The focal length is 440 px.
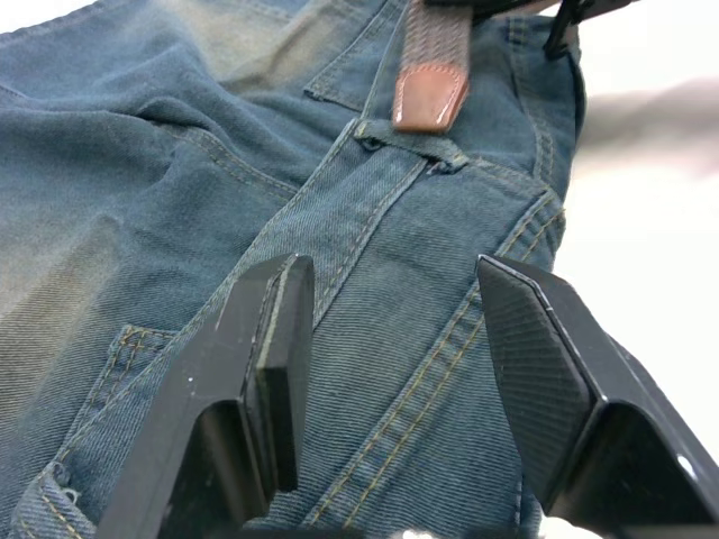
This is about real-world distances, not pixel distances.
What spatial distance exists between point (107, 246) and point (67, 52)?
0.195m

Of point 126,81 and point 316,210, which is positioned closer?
point 316,210

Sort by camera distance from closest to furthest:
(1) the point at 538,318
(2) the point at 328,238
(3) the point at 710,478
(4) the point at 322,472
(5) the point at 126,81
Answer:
(3) the point at 710,478, (1) the point at 538,318, (4) the point at 322,472, (2) the point at 328,238, (5) the point at 126,81

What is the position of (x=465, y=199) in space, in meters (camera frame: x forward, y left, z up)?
(0.201, -0.050, 0.032)

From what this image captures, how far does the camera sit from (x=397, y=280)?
0.179 meters

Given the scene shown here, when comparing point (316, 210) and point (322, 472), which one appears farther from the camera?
point (316, 210)

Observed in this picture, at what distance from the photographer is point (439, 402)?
0.151 metres

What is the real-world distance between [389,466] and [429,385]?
3.1cm

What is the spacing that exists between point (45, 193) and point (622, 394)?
257 mm

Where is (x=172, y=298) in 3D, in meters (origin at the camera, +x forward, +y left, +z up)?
(0.184, 0.077, -0.012)

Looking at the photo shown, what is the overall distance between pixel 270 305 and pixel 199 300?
0.125 meters

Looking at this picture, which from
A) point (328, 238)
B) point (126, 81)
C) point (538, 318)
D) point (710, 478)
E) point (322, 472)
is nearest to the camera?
point (710, 478)

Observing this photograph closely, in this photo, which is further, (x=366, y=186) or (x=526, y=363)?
(x=366, y=186)

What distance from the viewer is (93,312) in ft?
0.592

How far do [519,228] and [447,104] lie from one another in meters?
0.070

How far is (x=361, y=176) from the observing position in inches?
8.53

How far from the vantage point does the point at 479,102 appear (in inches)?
9.64

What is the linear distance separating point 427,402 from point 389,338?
0.027 metres

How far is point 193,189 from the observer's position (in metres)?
0.215

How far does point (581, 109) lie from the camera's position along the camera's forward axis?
0.842ft

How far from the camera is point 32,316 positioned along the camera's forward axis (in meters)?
0.180

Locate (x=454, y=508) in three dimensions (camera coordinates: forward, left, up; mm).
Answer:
(134, -30, -73)

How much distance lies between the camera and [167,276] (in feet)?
0.625
